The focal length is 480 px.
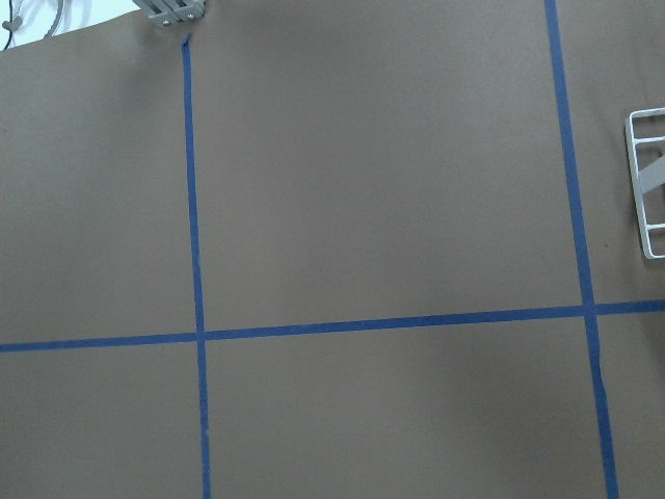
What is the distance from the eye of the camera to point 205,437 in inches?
20.47

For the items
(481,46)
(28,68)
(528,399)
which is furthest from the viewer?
(28,68)

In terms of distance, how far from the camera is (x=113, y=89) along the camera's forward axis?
0.596 m

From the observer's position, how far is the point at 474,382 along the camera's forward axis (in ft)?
1.486

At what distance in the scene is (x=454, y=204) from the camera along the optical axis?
474mm

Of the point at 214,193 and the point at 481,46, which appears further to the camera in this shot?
the point at 214,193

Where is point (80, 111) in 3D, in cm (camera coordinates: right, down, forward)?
(-32.0, -17.2, 60.7)

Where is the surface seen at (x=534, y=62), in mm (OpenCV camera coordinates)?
(195, -180, 466)

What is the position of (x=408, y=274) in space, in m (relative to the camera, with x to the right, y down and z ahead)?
(0.075, 0.027, 0.479)

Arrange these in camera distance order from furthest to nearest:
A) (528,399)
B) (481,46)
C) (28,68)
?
(28,68), (481,46), (528,399)

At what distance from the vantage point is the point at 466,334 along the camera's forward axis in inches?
18.08

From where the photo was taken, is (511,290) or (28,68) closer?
(511,290)

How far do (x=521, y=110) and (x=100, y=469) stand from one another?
1.968 ft

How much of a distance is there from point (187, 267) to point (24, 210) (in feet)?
0.827

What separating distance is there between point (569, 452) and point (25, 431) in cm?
60.8

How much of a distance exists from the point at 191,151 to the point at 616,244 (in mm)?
452

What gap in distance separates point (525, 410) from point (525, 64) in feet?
1.078

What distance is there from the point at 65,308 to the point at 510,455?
20.57 inches

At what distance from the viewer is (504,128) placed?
1.536 ft

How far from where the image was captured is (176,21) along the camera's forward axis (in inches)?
22.36

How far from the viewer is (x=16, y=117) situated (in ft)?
2.083

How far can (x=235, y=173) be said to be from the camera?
0.541m

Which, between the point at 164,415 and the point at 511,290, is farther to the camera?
the point at 164,415
